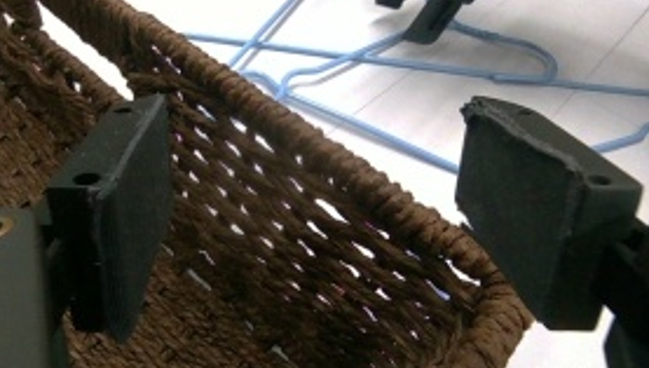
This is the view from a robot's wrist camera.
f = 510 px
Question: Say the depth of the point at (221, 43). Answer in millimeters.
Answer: That's 345 mm.

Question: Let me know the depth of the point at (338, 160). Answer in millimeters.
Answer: 139 mm from the camera.

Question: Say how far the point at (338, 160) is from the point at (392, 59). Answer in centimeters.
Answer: About 24.2 cm.

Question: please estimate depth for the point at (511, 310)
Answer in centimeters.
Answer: Around 11.4 cm.

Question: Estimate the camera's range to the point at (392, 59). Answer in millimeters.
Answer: That's 362 mm.

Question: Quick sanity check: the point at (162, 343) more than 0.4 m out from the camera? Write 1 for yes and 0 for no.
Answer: 0

